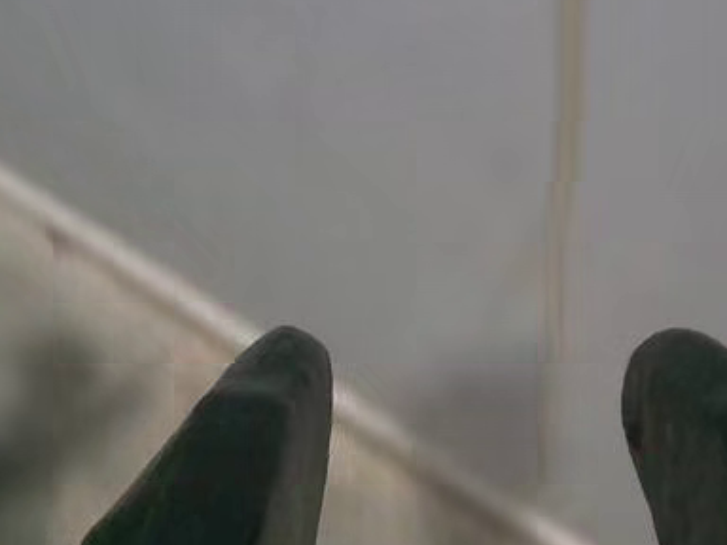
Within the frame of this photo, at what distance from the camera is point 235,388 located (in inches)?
3.06

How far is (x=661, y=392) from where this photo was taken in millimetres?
87

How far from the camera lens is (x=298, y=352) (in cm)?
9.4

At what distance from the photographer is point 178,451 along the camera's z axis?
7.0 centimetres

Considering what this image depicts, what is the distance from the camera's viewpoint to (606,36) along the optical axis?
0.22 m

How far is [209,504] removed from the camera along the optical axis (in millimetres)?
62

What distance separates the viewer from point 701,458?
7.3 centimetres

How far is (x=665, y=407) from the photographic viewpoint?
8.5 centimetres

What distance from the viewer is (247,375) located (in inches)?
3.28
